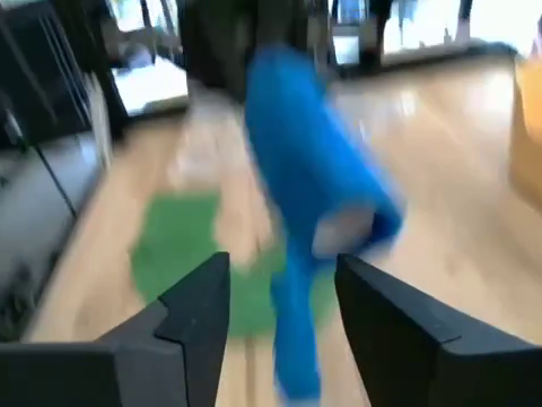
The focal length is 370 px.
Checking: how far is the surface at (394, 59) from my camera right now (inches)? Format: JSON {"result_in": 28.0}
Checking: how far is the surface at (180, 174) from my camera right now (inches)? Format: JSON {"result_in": 21.5}
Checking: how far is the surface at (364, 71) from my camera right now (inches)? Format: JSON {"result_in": 27.8}
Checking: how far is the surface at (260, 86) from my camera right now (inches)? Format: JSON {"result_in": 5.9}
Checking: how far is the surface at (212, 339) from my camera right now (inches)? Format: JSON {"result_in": 3.1}
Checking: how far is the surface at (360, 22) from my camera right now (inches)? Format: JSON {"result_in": 9.3}
